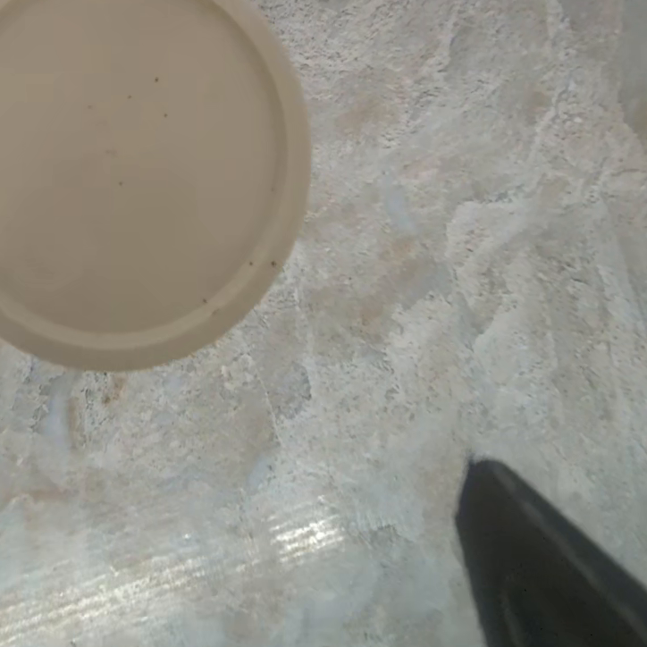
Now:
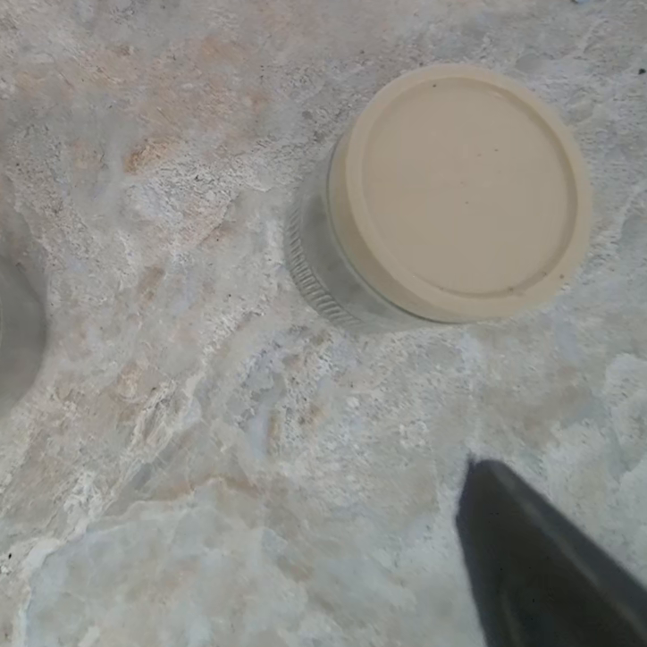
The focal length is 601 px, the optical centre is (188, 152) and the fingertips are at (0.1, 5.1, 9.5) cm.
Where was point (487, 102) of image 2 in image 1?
out of view
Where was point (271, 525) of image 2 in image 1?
[93, 524]
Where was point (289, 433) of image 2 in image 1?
[94, 418]
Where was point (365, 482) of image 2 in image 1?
[191, 443]
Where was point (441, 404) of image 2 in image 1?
[265, 327]
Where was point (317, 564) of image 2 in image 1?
[154, 548]
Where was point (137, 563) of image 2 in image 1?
out of view
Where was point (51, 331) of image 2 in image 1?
out of view
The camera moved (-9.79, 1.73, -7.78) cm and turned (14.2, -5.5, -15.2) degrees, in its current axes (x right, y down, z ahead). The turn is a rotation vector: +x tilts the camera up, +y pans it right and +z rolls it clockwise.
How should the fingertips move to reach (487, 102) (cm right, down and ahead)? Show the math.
Same point in image 1: out of view, so can't triangulate
Estimated depth ≈ 20.7 cm
Right of the camera = (x - centre x) × depth / focal length = (487 - 188) × 20.7 / 601 = 10.3 cm
Down from the camera = (y - centre y) × depth / focal length = (102 - 152) × 20.7 / 601 = -1.7 cm
Offset = (right, down, depth) - fingertips = (10.3, -1.7, 20.7) - (0.1, 5.1, 9.5) = (10.2, -6.8, 11.2) cm
Between the fingers? no
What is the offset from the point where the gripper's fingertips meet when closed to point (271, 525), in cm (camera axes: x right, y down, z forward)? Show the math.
Same point in image 1: (93, 524)
Lens distortion: small
Without the rotation = (93, 524) rotated by (-14.2, 5.5, 15.2) degrees = (4, 718)
Parallax in x = 4 - 271 = -267 px
Pixels from centre = 4 - 188 = -184 px
Depth = (focal length × move right - pixels from centre × move ahead) / parallax = (601 × (-9.79) - (-184) × (-7.78)) / (-267) = (-5883.79 - 1431.52) / (-267) = -7315.31 / (-267) = 27.4 cm
Right of the camera ≈ 3.8 cm
Down from the camera ≈ 15.9 cm
Offset = (right, down, depth) - fingertips = (3.8, 15.9, 27.4) - (0.1, 5.1, 9.5) = (3.7, 10.8, 17.9) cm
Between the fingers? no
